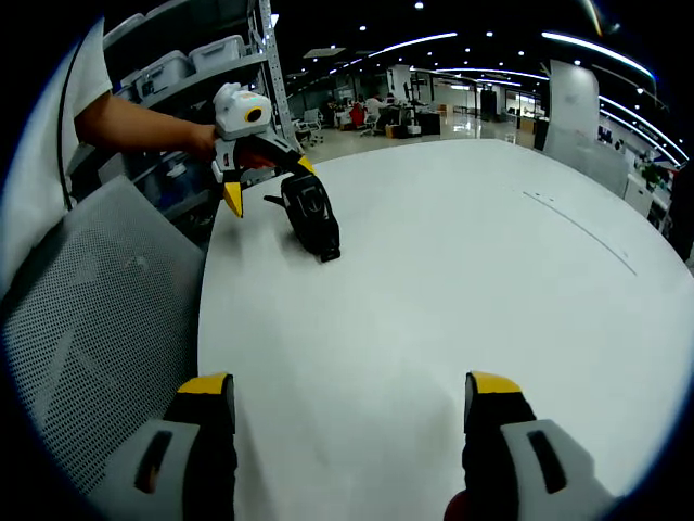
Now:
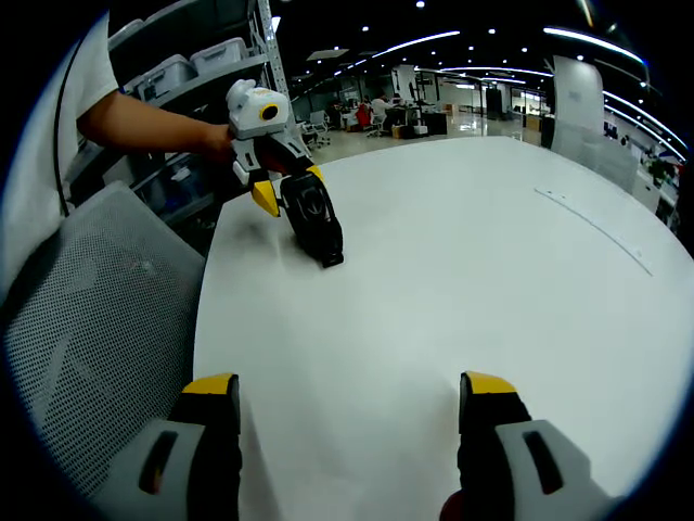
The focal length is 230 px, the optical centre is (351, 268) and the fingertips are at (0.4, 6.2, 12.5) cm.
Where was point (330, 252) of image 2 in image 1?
[327, 248]
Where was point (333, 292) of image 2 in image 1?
[330, 286]
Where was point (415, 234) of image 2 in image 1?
[408, 233]
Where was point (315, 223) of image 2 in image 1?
[313, 220]
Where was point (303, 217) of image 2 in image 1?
[303, 215]
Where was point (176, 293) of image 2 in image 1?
[177, 288]
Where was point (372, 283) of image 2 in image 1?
[367, 279]
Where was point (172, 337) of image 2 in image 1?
[175, 331]
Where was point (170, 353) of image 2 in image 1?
[174, 348]
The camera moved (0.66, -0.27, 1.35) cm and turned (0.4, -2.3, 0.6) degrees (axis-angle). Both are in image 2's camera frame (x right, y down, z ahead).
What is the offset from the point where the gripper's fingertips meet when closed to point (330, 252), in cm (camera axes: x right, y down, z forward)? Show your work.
Match in image 1: (327, 248)
Lens distortion: small
With the camera's turn undone = (327, 248) rotated by (-0.4, 2.3, -0.6) degrees = (336, 250)
Disparity in x = 336 - 330 = 6 px, too small to triangulate
Depth by eye: about 23.6 cm
Right of the camera = (x - centre x) * depth / focal length = (330 - 351) * 23.6 / 230 = -2.2 cm
Down from the camera = (y - centre y) * depth / focal length = (252 - 268) * 23.6 / 230 = -1.6 cm
Offset = (right, down, depth) - fingertips = (-2.2, -1.6, 23.6) - (0.4, 6.2, 12.5) = (-2.6, -7.8, 11.1) cm
Between the fingers? no
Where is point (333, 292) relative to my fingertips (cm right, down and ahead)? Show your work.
Match in image 1: (330, 286)
Lens distortion: small
With the camera's turn undone = (330, 286) rotated by (-0.4, 2.3, -0.6) degrees = (339, 288)
Disparity in x = 339 - 333 = 6 px, too small to triangulate
Depth by eye: about 21.1 cm
Right of the camera = (x - centre x) * depth / focal length = (333 - 351) * 21.1 / 230 = -1.7 cm
Down from the camera = (y - centre y) * depth / focal length = (292 - 268) * 21.1 / 230 = 2.2 cm
Offset = (right, down, depth) - fingertips = (-1.7, 2.2, 21.1) - (0.4, 6.2, 12.5) = (-2.1, -4.0, 8.6) cm
Between the fingers? no
